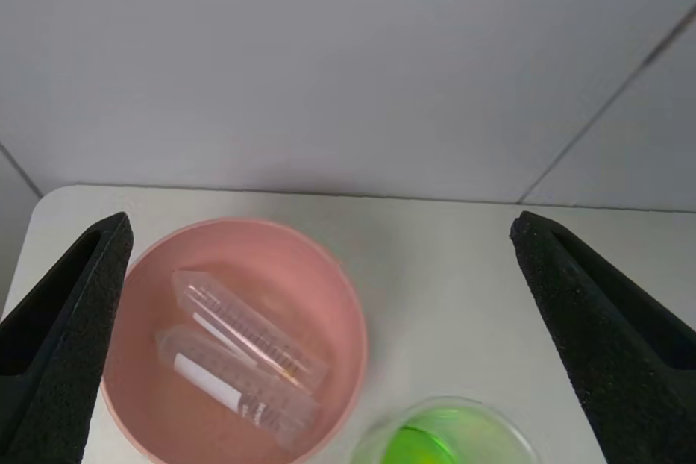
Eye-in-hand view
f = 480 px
Q: Tell me if the emptied test tube at column 249, row 334 is wider than 7.9 centimeters. Reply YES or NO.
A: NO
Q: How far back from the lens is the emptied test tube at column 249, row 334? Use cm.
A: ~32.9 centimeters
Q: The emptied test tube at column 249, row 334: how long? Use cm.
A: ~11.8 centimeters
